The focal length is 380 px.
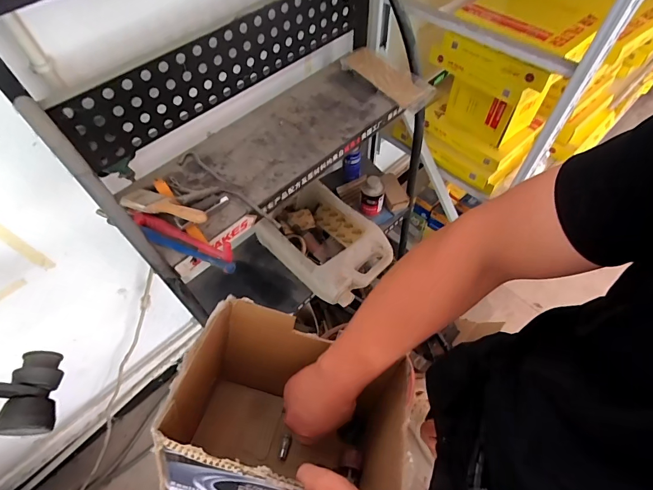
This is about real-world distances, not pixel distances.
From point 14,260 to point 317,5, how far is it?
75.9 cm

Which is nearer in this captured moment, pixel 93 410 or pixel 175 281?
pixel 175 281

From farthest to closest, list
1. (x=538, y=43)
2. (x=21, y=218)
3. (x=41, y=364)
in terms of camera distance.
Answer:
(x=538, y=43)
(x=21, y=218)
(x=41, y=364)

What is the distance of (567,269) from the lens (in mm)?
320

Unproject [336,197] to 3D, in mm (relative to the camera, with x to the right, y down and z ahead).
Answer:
(26, -125, 1000)

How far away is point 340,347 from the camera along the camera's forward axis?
0.441 metres

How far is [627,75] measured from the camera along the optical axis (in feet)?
4.280

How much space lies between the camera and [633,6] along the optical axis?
58.3cm

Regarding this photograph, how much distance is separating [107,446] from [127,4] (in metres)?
1.265

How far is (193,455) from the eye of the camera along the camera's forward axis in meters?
0.360

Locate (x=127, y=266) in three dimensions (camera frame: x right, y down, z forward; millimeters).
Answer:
(-485, 52, 920)

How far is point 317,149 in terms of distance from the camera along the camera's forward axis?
0.767 meters

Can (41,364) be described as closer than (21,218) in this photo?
Yes

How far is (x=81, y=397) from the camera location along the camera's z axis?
42.58 inches

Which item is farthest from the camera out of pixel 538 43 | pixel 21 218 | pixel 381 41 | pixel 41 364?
pixel 381 41

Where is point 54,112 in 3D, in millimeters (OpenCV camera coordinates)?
(-381, -186, 528)

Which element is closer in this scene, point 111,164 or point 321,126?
point 111,164

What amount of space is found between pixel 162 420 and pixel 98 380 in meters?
0.914

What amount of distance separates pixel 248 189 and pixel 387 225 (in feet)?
1.680

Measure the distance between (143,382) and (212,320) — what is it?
0.968 meters

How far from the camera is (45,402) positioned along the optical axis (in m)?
0.593

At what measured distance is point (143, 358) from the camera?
1165 mm

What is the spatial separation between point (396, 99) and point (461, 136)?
0.322 metres
